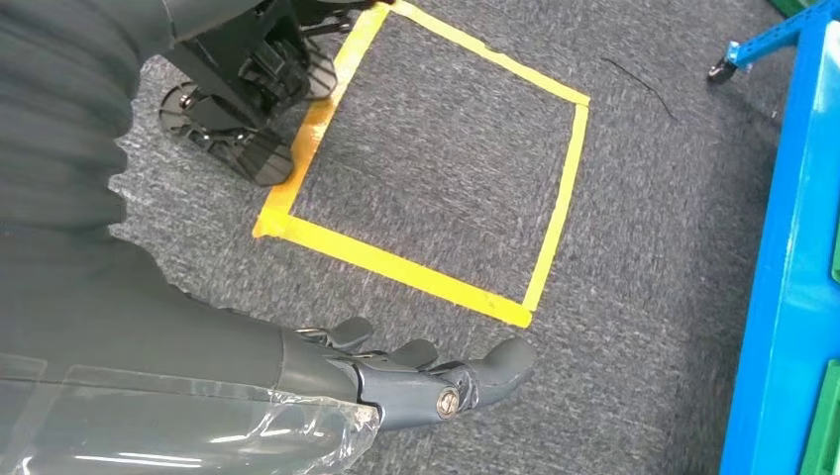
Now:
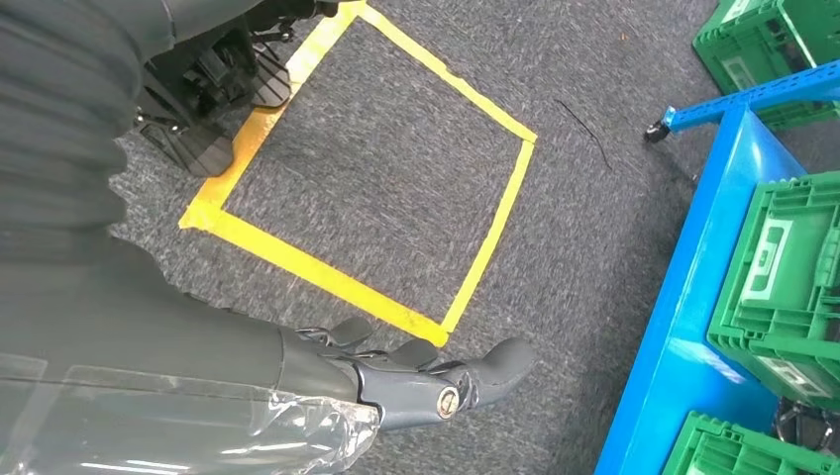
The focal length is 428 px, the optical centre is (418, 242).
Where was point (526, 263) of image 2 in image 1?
[601, 230]
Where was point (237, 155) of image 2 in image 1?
[297, 161]
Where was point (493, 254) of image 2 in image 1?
[565, 225]
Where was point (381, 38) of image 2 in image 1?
[416, 27]
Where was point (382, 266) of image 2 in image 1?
[453, 251]
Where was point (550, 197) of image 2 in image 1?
[615, 158]
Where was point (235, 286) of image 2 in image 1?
[312, 288]
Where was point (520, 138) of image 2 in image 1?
[572, 102]
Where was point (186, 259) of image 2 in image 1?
[264, 267]
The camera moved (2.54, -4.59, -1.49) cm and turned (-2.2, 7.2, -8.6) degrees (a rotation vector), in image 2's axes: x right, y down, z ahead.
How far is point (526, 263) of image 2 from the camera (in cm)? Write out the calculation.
Same point in image 1: (601, 230)
Lens distortion: small
Without the rotation = (601, 230) rotated by (2.2, -7.2, 8.6) degrees = (542, 237)
Shift in y = 237 - 263 = -26 px
Pixels from centre = 237 - 242 = -5 px
Depth = (focal length * move down - pixels from centre * move ahead) / shift = (428 * (-4.59) - (-5) * (-1.49)) / (-26) = (-1964.52 - 7.45) / (-26) = -1971.97 / (-26) = 75.8 cm
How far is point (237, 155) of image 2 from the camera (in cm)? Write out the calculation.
Same point in image 1: (297, 161)
Lens distortion: small
Without the rotation = (297, 161) rotated by (2.2, -7.2, 8.6) degrees = (251, 118)
Shift in y = 118 - 155 = -37 px
Pixels from centre = 118 - 242 = -124 px
Depth = (focal length * move down - pixels from centre * move ahead) / shift = (428 * (-4.59) - (-124) * (-1.49)) / (-37) = (-1964.52 - 184.76) / (-37) = -2149.28 / (-37) = 58.1 cm
